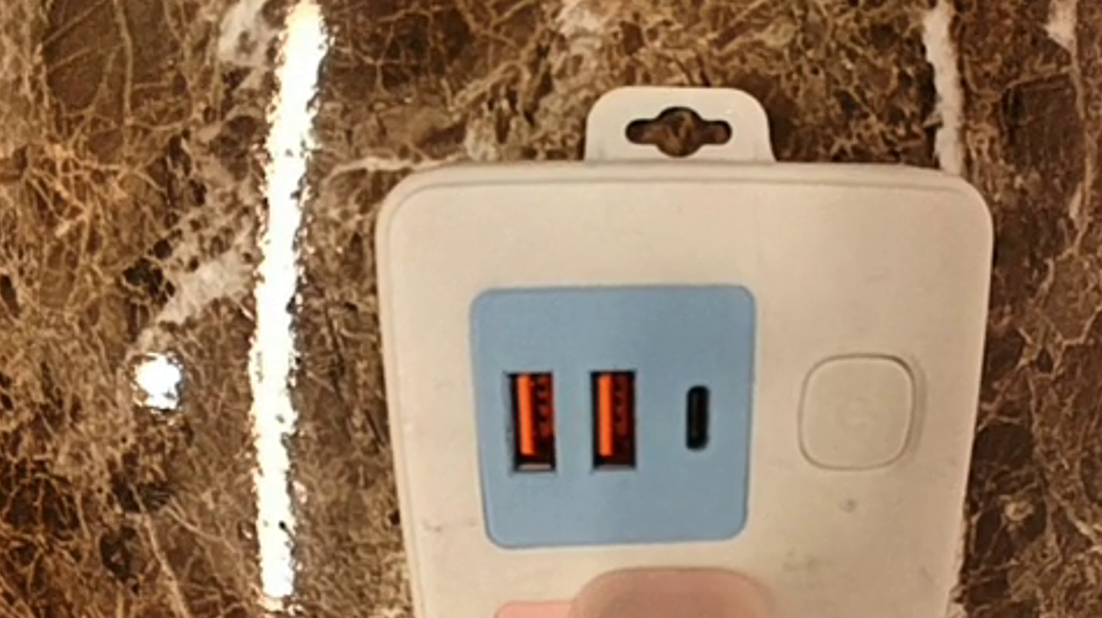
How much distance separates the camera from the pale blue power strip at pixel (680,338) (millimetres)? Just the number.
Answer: 96
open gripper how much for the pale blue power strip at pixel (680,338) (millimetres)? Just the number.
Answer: 34
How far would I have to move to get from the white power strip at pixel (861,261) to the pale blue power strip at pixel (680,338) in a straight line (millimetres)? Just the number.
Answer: 24
